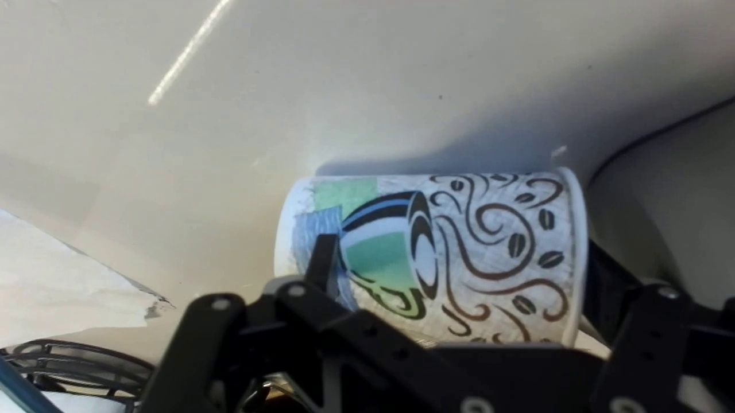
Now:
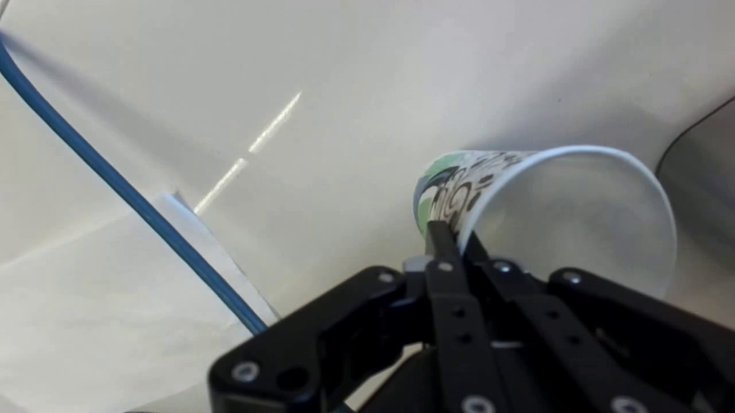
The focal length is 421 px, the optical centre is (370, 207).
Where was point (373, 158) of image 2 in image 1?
[180, 151]
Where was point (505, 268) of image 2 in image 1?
on the gripper
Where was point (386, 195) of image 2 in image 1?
[216, 190]
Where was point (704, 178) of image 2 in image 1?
[626, 229]
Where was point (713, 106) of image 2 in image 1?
[681, 110]
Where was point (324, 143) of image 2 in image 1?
[102, 131]
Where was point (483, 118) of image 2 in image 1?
[323, 110]
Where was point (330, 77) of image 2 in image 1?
[61, 46]
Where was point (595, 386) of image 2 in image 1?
on the gripper
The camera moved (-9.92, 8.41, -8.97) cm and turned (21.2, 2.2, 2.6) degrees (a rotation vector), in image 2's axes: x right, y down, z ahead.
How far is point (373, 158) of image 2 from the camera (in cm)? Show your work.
Match in image 1: (180, 151)
Lens distortion: small
Without the rotation = (180, 151) rotated by (-21.2, -2.2, -2.6) degrees = (156, 319)
Parallax in x = 156 - 373 = -217 px
Pixels from centre = 156 - 370 = -214 px
Depth = (focal length * move right - pixels from centre * move ahead) / parallax = (421 * (-9.92) - (-214) * (-8.97)) / (-217) = (-4176.32 - 1919.58) / (-217) = -6095.9 / (-217) = 28.1 cm
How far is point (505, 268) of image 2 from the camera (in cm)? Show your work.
Match in image 1: it moves with the camera, so can't triangulate
Estimated depth ~ 12.7 cm
